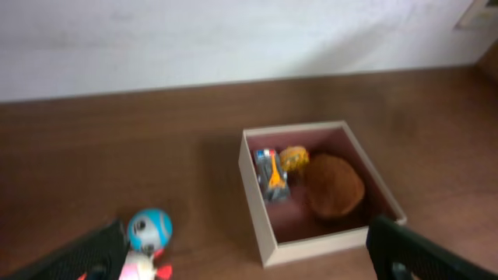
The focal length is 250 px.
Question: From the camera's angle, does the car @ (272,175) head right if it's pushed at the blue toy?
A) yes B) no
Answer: B) no

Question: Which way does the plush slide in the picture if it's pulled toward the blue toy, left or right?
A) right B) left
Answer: B) left

